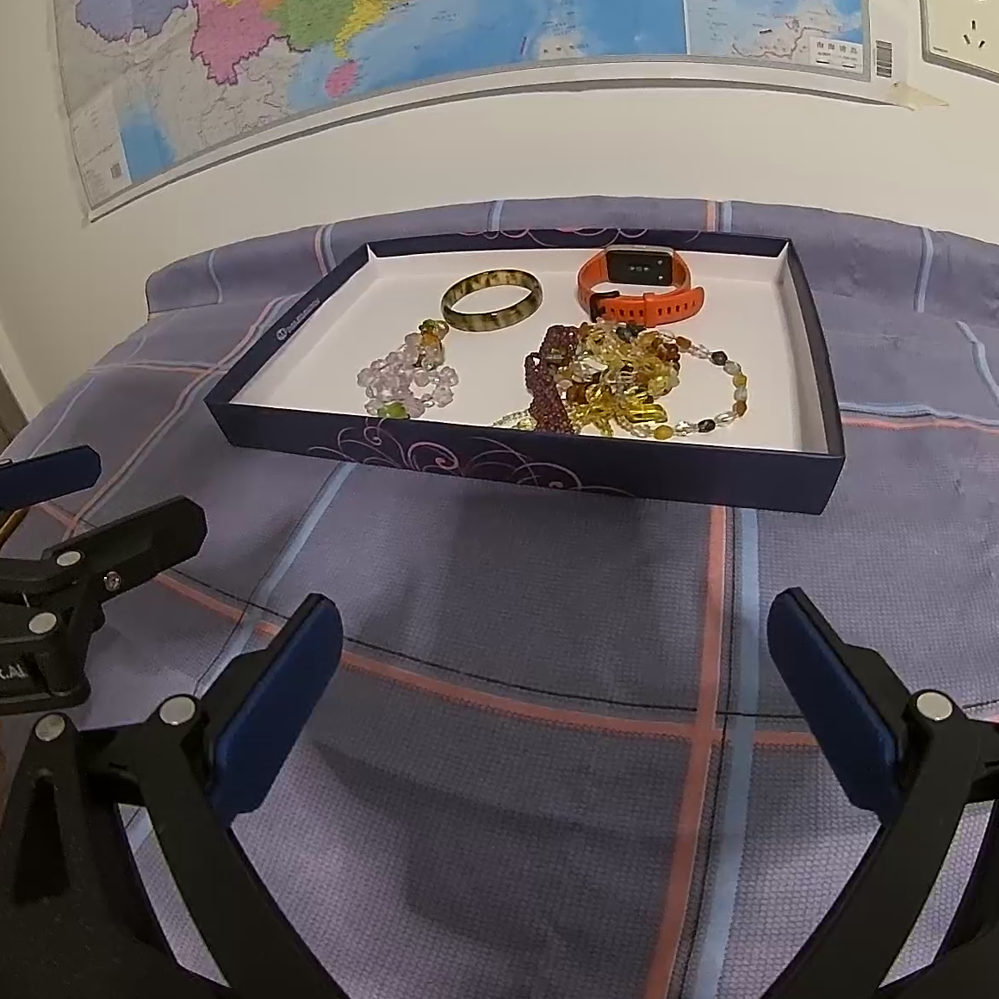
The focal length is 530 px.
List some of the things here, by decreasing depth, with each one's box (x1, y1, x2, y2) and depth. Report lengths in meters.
- orange smart watch: [577, 246, 704, 327]; 0.304 m
- patterned bangle: [441, 269, 543, 332]; 0.292 m
- dark blue box lid: [207, 230, 845, 514]; 0.173 m

